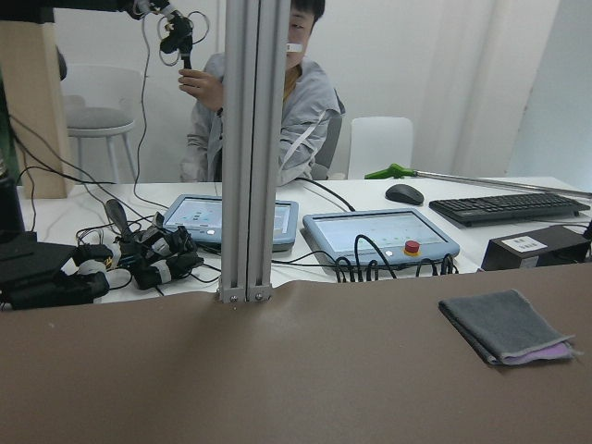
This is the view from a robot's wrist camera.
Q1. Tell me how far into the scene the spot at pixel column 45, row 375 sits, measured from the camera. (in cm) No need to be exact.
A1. 43 cm

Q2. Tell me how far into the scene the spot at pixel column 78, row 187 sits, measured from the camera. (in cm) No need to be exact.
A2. 113 cm

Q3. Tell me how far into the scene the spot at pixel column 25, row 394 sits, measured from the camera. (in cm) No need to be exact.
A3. 41 cm

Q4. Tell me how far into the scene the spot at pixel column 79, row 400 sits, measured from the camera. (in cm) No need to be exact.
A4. 41 cm

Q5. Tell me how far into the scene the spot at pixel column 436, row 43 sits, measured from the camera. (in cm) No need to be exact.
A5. 230 cm

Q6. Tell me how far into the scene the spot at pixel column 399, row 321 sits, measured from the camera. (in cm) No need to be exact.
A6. 55 cm

